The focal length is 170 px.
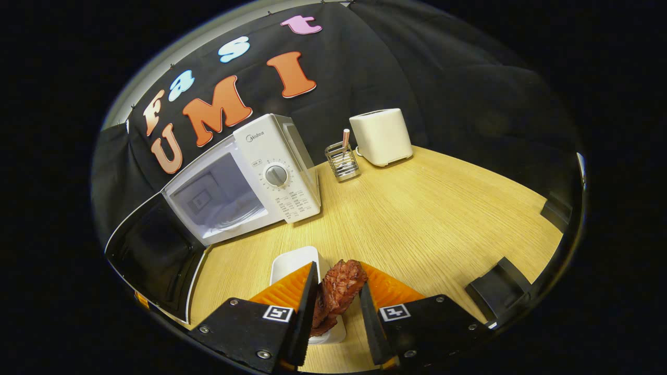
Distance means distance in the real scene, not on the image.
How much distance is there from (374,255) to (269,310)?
0.546 ft

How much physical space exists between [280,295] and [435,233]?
0.199m

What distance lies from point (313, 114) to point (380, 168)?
1.364ft

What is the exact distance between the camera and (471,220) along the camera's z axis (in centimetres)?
17.1

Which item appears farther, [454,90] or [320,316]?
[454,90]

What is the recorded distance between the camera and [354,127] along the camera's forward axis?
458 millimetres

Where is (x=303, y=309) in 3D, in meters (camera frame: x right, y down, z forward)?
(-0.018, 0.078, 0.073)

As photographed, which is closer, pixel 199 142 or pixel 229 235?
pixel 229 235

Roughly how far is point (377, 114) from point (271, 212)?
351 millimetres

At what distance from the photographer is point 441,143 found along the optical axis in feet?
2.068

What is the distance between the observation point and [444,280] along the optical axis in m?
0.123

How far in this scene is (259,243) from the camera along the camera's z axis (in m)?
0.331

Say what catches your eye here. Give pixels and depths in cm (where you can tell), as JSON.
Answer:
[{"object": "white tray", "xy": [292, 263], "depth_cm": 20.4}, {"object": "black block", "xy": [495, 286]}, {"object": "microwave", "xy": [276, 166], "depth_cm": 26.8}, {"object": "wire utensil holder", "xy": [342, 161]}, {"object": "white toaster", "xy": [380, 136], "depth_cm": 36.2}, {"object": "open door", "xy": [156, 258]}]

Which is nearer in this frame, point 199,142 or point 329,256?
point 329,256

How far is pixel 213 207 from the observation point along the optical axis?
0.403m

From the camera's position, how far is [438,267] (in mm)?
141

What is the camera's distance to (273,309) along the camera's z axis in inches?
2.49

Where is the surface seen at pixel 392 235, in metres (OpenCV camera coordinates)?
(0.083, 0.070, 0.220)
